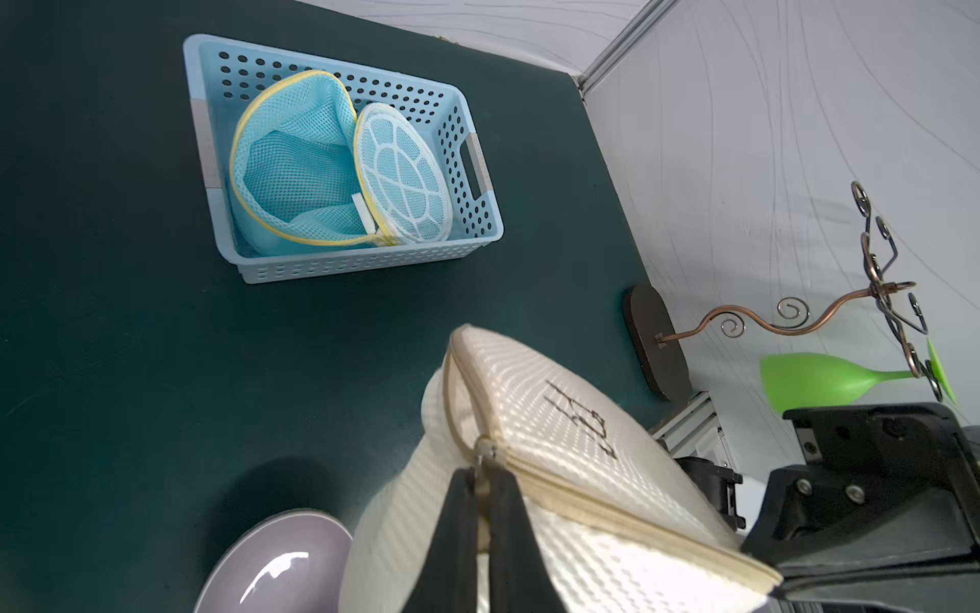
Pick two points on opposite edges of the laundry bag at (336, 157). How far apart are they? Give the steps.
Physical size ~ 17.0 cm
Opposite edges: (329, 72), (345, 246)
Size in the image = sqrt((345 - 329)**2 + (246 - 72)**2) = 175 px
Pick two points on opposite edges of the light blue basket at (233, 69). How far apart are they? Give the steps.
Physical size ~ 30.0 cm
Opposite edges: (201, 162), (474, 127)
Size in the image = sqrt((474 - 201)**2 + (162 - 127)**2) = 275 px
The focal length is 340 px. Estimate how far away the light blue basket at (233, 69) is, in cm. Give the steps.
Depth = focal length * physical size / size in the image = 340 * 30.0 / 275 = 37.1 cm
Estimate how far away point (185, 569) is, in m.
0.275
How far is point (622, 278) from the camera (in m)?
0.685
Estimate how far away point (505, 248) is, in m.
0.544
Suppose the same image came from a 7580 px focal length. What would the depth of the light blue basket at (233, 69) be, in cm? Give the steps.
Depth = focal length * physical size / size in the image = 7580 * 30.0 / 275 = 826.9 cm
